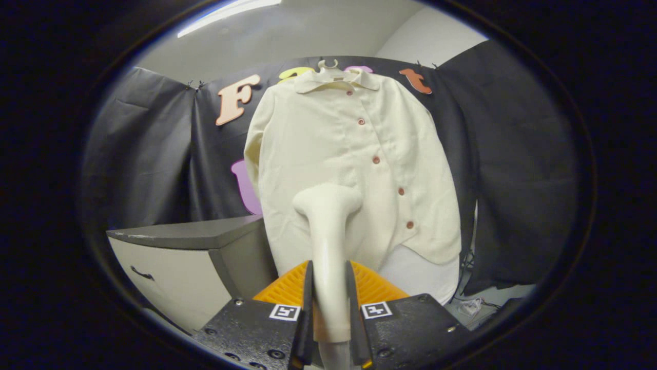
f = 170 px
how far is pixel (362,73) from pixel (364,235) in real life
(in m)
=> 0.453 metres
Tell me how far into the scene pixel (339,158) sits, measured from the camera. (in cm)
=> 30.9 centimetres
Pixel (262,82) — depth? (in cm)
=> 66.7 centimetres
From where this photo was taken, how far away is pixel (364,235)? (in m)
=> 0.287 metres
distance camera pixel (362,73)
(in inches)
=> 13.2 inches
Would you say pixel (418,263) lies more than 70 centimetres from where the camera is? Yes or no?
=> no
